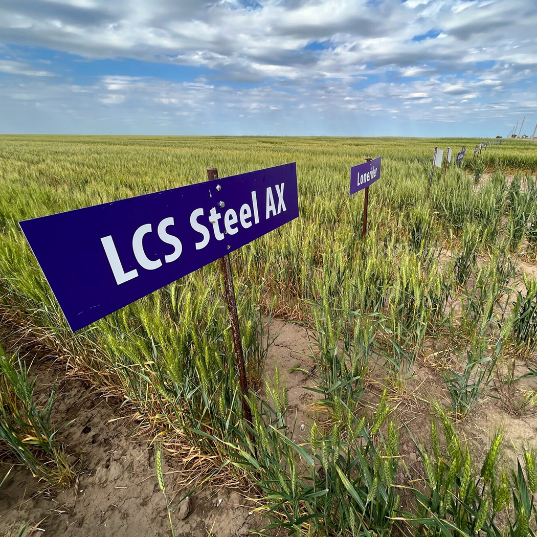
Seen from the camera, the rusty metal post at (235, 320) lies at a depth of 73.4cm.
